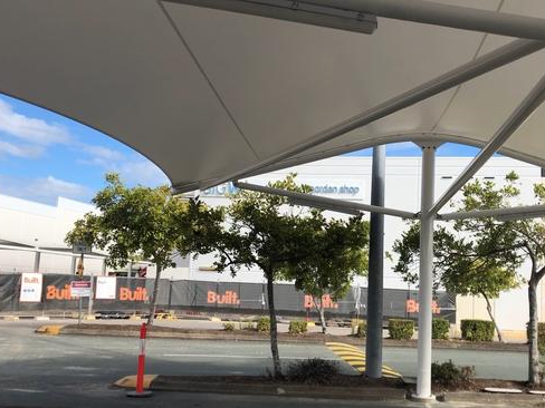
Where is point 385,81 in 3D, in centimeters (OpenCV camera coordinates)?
(146, -157, 807)

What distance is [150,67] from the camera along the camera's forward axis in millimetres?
7388

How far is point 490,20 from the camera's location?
3.90 metres

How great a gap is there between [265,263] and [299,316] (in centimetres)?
2668

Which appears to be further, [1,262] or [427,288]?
[1,262]

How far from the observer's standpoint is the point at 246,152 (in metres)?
11.5

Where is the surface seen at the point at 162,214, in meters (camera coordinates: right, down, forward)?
(-4.17, 0.40, 24.31)

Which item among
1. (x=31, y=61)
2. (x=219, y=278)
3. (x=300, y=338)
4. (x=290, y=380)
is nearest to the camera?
(x=31, y=61)

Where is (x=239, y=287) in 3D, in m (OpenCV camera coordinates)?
(-2.03, 5.15, 39.36)

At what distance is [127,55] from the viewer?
702cm

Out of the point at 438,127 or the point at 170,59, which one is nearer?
the point at 170,59

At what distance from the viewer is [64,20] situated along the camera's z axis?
6.18 metres

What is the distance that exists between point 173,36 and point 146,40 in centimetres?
31

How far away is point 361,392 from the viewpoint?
11.6 metres

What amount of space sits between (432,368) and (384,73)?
7.27 meters

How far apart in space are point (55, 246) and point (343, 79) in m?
48.7

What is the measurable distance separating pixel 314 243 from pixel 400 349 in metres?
11.9

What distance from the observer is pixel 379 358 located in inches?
507

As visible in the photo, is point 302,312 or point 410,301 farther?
point 302,312

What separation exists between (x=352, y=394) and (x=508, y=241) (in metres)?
5.31

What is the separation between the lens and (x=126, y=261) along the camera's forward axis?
83.4 feet

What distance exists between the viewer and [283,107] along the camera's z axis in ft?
29.7

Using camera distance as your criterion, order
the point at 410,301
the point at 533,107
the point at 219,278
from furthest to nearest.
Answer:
the point at 219,278 → the point at 410,301 → the point at 533,107
